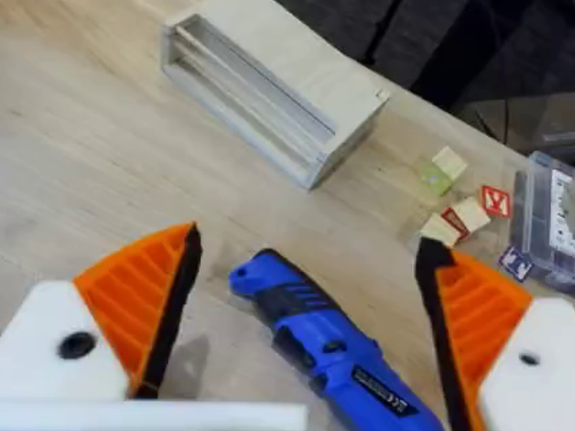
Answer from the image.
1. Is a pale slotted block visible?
yes
